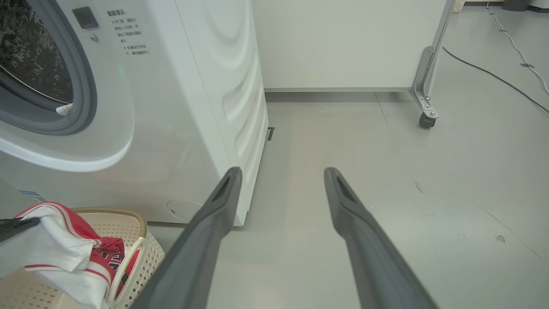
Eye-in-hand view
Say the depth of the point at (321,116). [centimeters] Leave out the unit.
87.2
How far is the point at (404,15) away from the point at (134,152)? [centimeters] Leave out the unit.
85.6
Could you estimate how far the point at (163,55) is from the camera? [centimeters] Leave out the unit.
23.1
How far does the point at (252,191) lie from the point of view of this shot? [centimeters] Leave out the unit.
60.8
